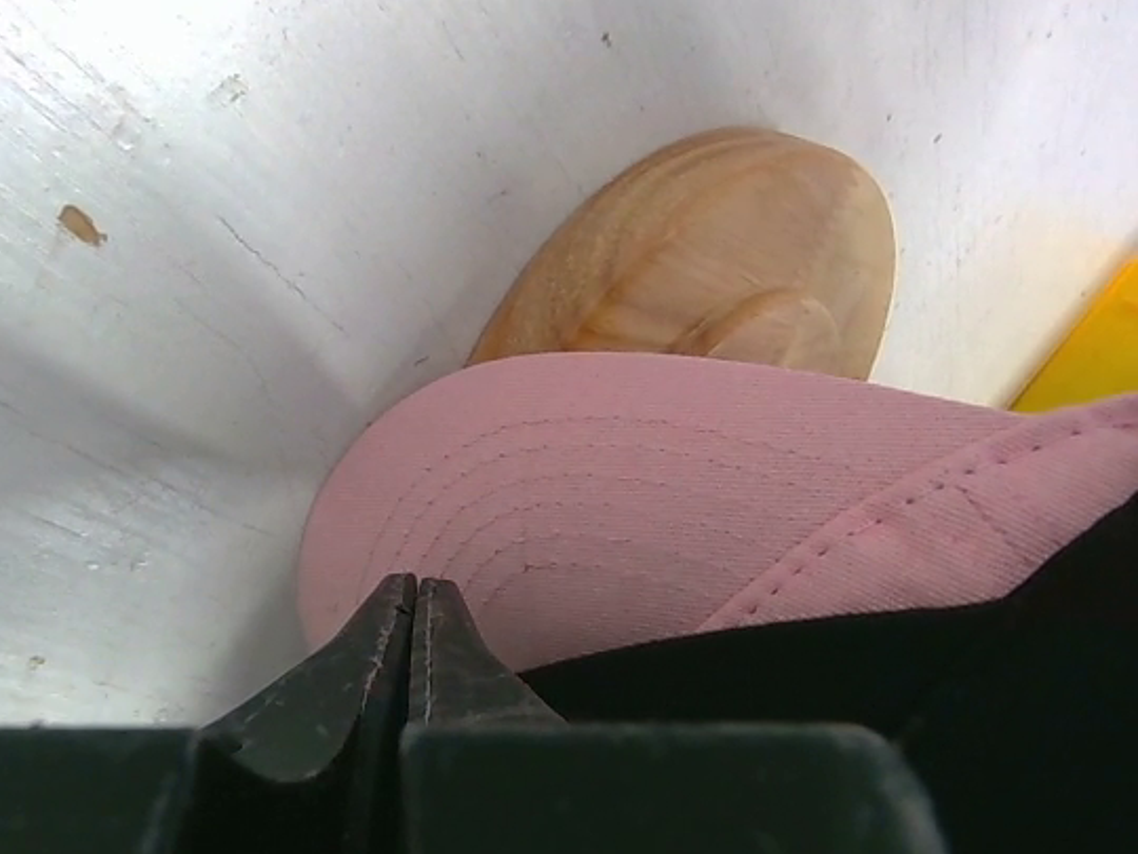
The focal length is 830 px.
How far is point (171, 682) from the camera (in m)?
0.176
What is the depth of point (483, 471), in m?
0.151
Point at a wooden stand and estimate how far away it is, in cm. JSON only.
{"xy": [717, 243], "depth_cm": 17.3}
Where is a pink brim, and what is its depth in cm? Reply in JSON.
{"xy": [633, 517], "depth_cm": 13.2}
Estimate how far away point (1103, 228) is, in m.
0.383
